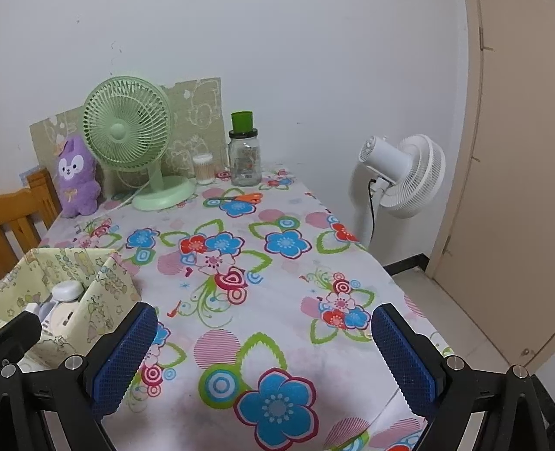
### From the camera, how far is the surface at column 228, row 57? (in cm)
That's 61.5 cm.

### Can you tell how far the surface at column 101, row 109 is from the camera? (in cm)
I'd estimate 41.7 cm.

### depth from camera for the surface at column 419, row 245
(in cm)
129.7 cm from the camera.

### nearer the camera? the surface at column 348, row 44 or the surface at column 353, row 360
The surface at column 353, row 360 is nearer.

